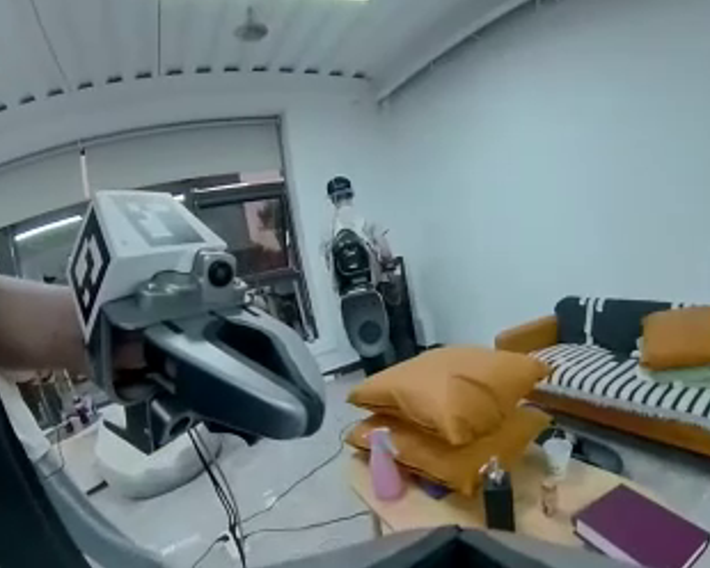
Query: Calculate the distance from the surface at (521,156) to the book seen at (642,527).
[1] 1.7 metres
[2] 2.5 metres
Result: [2]
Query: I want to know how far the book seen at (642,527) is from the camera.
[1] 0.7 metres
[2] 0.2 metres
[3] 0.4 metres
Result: [3]
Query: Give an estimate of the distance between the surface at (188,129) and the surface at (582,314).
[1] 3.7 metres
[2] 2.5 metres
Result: [1]
